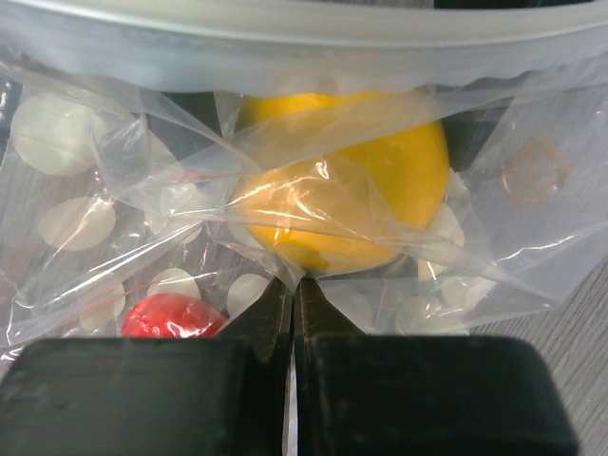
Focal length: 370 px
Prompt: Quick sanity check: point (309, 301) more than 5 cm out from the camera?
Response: Yes.

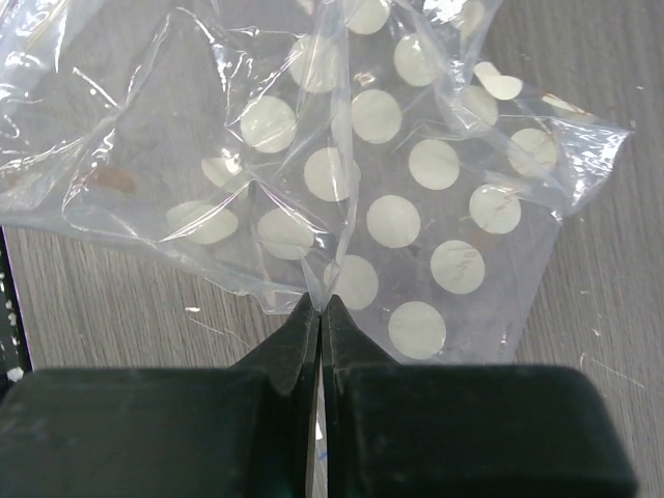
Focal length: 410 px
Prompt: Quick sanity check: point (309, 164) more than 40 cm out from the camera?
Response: No.

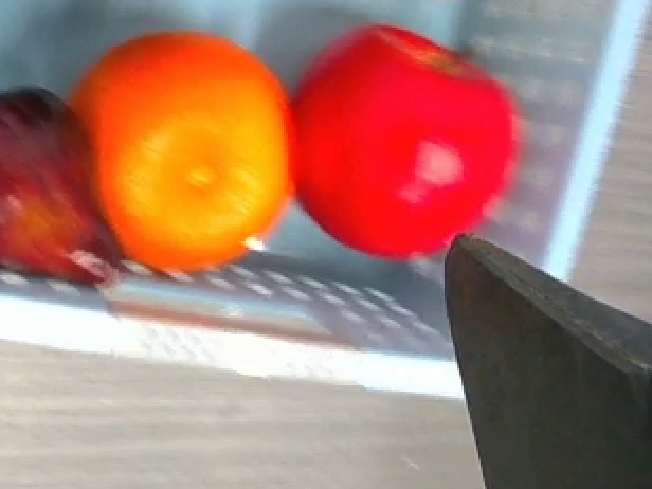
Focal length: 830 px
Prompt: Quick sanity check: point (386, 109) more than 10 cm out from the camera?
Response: Yes.

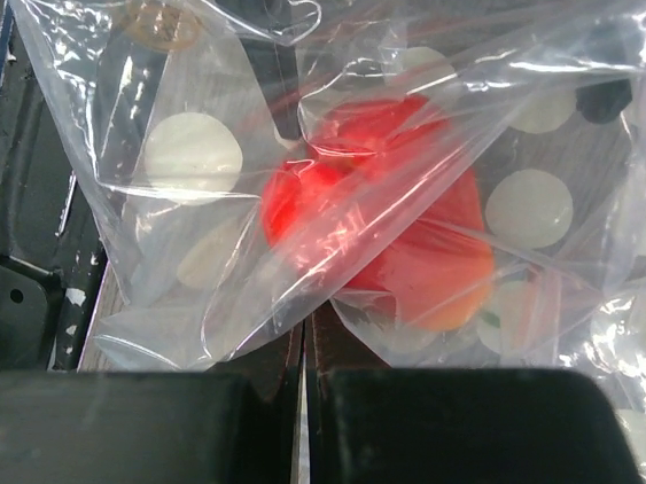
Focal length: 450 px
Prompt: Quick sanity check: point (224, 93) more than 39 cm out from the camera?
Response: No.

